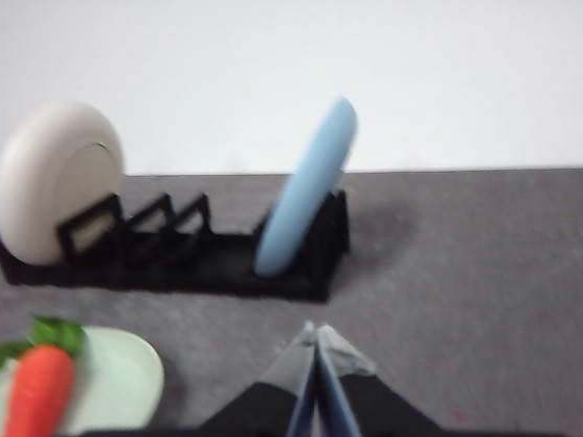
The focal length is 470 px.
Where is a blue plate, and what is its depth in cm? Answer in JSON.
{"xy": [307, 187], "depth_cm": 39.5}
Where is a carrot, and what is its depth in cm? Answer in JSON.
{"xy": [32, 412], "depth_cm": 32.7}
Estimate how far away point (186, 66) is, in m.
0.790
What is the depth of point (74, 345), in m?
0.405
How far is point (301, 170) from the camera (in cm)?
38.7
